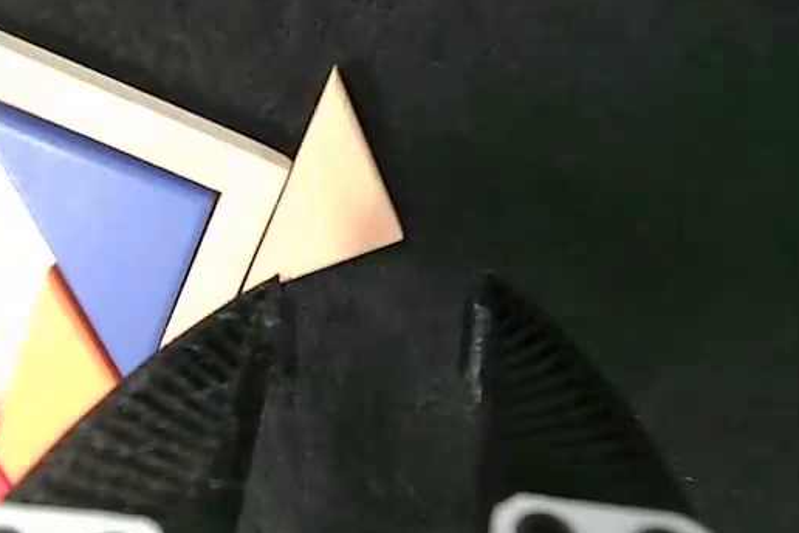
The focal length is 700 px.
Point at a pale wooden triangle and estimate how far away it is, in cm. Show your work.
Position in the image: (329, 194)
Opposite edges: (288, 177), (400, 223)
Span in the image = √((400 - 288)² + (223 - 177)²) = 121 px
Physical span ≈ 2.3 cm
Distance = focal length × physical span / span in the image = 700 × 2.3 / 121 = 13.3 cm
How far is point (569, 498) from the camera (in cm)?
8.1
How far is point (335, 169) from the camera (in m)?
0.132
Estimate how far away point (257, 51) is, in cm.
13.2
